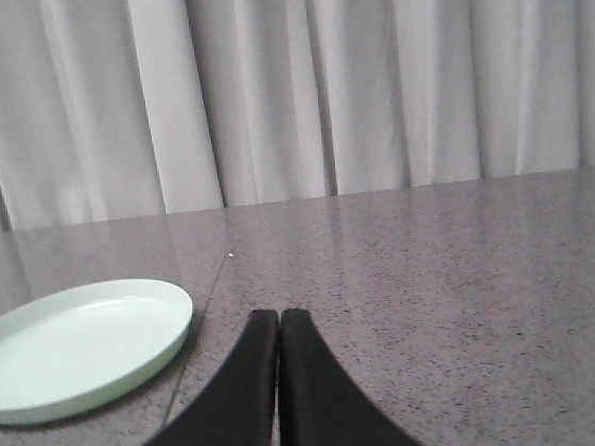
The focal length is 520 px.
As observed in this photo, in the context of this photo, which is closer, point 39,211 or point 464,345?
point 464,345

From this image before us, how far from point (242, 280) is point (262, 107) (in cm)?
31.9

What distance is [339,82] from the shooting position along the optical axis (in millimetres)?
743

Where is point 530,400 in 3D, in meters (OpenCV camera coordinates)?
(0.135, 0.103, 0.313)

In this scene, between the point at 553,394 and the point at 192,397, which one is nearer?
the point at 553,394

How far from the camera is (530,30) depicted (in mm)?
717

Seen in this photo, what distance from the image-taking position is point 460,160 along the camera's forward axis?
778mm

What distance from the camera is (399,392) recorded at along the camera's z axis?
0.332 m

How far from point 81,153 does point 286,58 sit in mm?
340

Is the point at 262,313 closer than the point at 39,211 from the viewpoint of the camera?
Yes

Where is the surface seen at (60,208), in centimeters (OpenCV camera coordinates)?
(-36.7, -2.3, 80.6)

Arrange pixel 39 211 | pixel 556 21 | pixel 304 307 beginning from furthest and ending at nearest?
pixel 39 211
pixel 556 21
pixel 304 307

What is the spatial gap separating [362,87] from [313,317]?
0.424m

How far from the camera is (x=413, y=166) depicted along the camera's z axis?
0.792m

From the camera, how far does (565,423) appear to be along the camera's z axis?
0.958 ft

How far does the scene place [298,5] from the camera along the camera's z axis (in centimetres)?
72.6

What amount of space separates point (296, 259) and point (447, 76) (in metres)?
0.367

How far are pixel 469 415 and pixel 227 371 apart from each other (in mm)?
258

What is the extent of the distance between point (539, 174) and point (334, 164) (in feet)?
0.956

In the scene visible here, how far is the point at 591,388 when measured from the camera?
0.317 m

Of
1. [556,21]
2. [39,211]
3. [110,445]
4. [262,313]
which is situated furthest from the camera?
[39,211]

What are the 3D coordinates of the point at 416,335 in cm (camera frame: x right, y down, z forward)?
(8.7, 8.3, 39.2)

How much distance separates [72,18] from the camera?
699 mm
